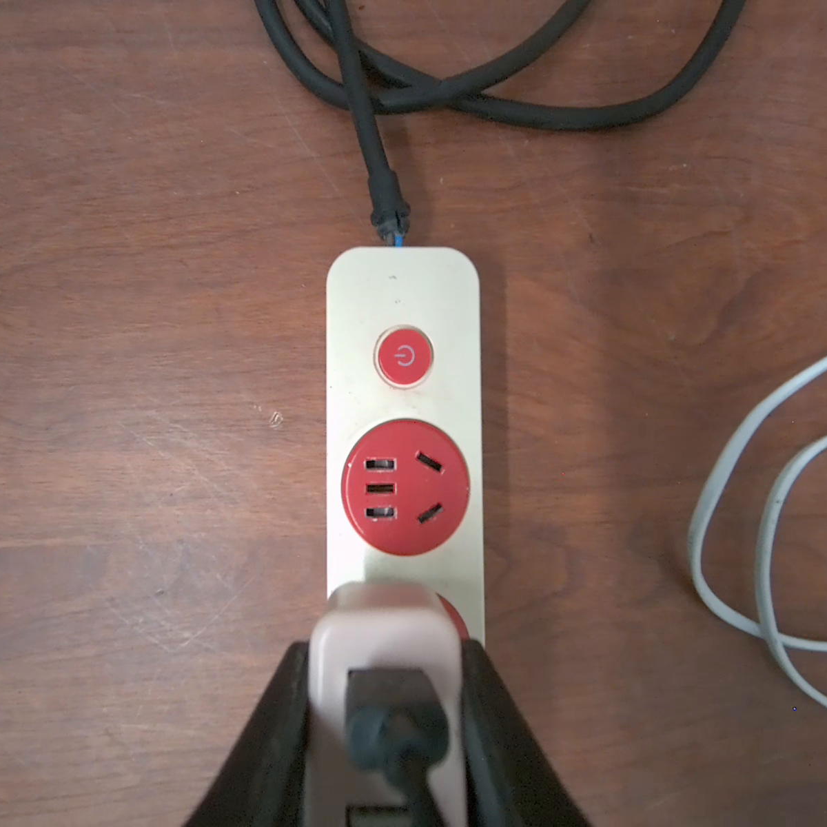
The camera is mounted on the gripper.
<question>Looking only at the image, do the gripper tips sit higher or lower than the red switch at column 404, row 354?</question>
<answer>The gripper tips are lower in the image.</answer>
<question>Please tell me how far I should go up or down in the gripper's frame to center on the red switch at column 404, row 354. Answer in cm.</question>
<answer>Go 4.0cm up.</answer>
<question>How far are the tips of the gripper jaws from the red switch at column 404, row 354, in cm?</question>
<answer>The red switch at column 404, row 354 is 7.7cm away.</answer>
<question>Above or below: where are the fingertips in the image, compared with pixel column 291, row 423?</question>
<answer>In the image, the fingertips are below pixel column 291, row 423.</answer>
